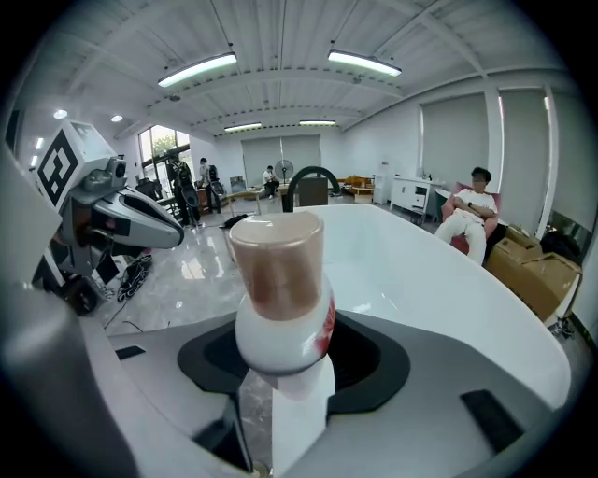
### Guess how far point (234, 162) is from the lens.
16.3 feet

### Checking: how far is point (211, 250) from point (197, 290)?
2.5 feet

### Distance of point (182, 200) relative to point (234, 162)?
11.4 feet

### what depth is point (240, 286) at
3.9 feet

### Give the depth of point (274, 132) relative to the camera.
15.2 feet

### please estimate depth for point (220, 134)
14.4 feet

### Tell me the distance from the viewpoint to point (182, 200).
7.8 feet

